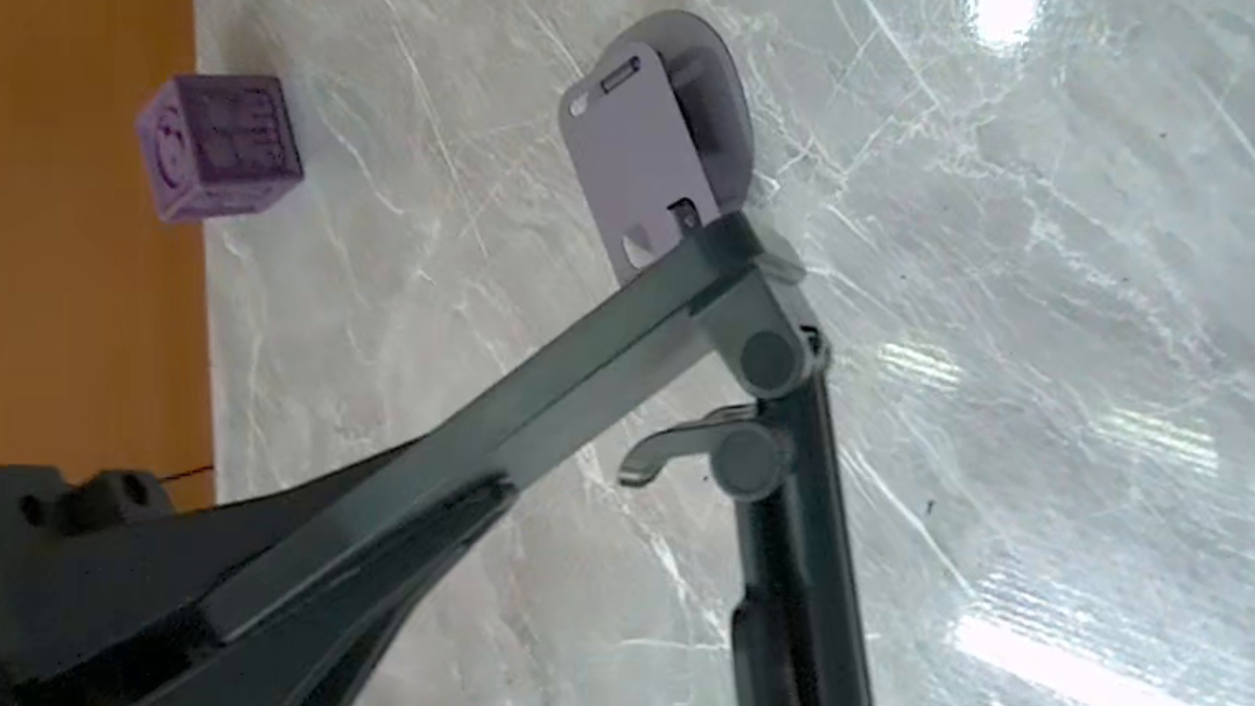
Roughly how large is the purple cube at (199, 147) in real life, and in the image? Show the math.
Actual size ≈ 7.7 cm
Edges: (142, 160), (293, 128)
Size in the image = sqrt((293 - 142)^2 + (160 - 128)^2) = 154 px
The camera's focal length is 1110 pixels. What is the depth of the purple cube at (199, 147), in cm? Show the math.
Depth = focal length * actual size / size in the image = 1110 * 7.7 / 154 = 55.5 cm
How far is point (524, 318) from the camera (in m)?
0.49
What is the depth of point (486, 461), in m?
0.20
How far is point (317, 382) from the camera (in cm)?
61.1
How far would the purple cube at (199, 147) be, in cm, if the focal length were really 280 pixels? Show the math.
Depth = focal length * actual size / size in the image = 280 * 7.7 / 154 = 14.0 cm
